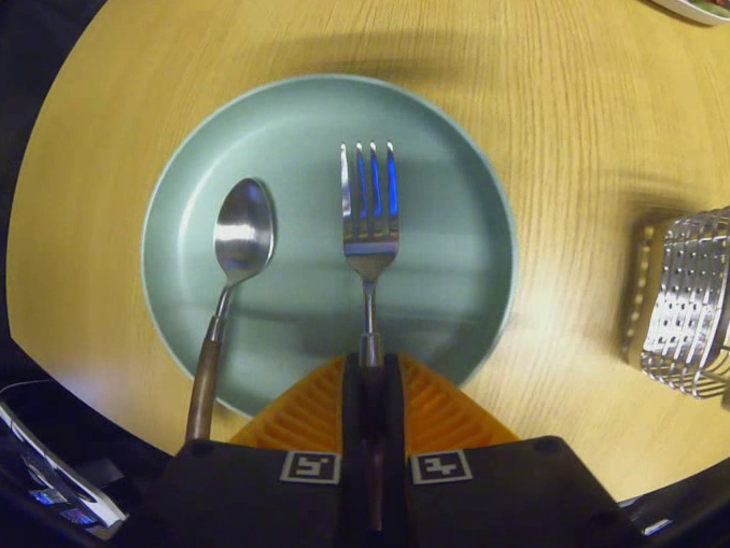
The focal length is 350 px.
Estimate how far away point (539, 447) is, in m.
0.061
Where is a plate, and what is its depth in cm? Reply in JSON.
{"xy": [269, 137], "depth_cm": 19.1}
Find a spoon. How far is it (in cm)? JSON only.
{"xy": [246, 226], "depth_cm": 18.5}
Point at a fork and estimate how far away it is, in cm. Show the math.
Location: (370, 218)
Edges: (344, 255), (397, 253)
Apparent span = √((397 - 344)² + (255 - 253)²) = 53 px
True span ≈ 2.5 cm
Depth = focal length × true span / apparent span = 350 × 2.5 / 53 = 16.5 cm
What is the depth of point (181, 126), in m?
0.219
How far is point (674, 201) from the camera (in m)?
0.157
